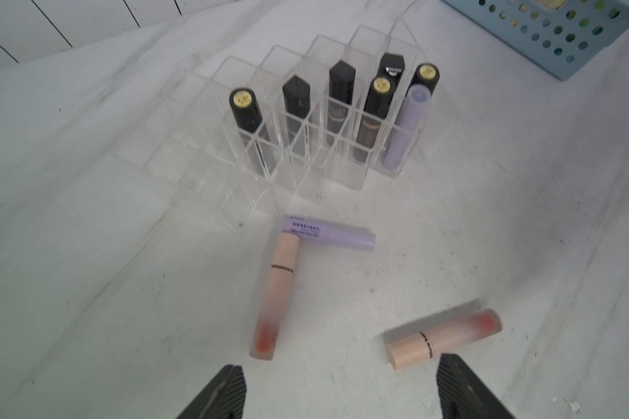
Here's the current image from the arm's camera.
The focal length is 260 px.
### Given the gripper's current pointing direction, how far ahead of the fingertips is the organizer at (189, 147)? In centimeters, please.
about 19.1 cm

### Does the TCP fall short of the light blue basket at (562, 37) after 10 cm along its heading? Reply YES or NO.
YES

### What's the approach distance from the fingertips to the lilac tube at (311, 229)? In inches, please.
about 5.3 in

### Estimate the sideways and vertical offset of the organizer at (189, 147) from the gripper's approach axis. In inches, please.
left by 5.1 in, up by 1.5 in

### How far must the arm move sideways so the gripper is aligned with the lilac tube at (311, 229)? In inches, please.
left by 0.5 in

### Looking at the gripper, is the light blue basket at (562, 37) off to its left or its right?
right

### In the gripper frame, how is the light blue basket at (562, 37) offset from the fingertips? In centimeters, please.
right by 24.8 cm, up by 13.0 cm, forward by 26.6 cm

